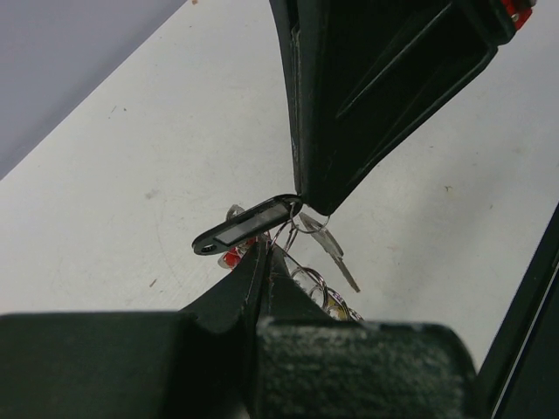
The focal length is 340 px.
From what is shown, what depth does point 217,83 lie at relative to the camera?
557 millimetres

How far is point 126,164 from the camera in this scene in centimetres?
51.8

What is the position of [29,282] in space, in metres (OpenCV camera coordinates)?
(-0.336, 0.093, 0.460)

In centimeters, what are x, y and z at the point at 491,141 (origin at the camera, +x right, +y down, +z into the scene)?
(26.5, -8.9, 42.2)

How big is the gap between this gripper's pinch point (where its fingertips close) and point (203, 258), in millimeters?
293

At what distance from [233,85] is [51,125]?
0.333 metres

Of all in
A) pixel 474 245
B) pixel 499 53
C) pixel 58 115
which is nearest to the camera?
pixel 474 245

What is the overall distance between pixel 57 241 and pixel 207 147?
0.251 metres

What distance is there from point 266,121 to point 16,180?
1.368 ft

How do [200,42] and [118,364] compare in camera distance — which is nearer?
[118,364]

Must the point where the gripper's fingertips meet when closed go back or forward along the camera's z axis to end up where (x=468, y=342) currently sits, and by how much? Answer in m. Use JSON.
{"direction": "forward", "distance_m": 0.185}

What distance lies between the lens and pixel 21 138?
0.567 metres

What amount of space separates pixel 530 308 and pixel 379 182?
0.666 ft

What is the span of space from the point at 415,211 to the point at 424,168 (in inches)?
2.43

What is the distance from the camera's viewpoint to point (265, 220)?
13.1 cm

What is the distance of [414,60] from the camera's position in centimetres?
10.6

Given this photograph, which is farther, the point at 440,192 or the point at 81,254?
the point at 81,254

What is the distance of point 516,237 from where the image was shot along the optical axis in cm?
36.8

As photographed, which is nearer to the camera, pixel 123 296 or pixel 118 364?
pixel 118 364

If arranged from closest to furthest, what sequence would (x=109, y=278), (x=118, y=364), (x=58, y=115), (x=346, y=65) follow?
(x=118, y=364) < (x=346, y=65) < (x=109, y=278) < (x=58, y=115)

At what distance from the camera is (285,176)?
455 mm

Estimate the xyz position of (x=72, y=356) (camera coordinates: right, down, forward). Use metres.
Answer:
(-0.019, 0.013, 0.031)

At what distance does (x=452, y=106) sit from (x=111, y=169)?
49.6cm

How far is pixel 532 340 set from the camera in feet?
1.069

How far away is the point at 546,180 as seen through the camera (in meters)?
0.389

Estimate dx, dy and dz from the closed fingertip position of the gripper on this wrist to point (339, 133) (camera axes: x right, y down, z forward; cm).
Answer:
(2.6, -4.4, -3.5)

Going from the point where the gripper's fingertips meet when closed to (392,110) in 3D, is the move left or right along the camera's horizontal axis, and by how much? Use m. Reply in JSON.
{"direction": "right", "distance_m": 0.043}
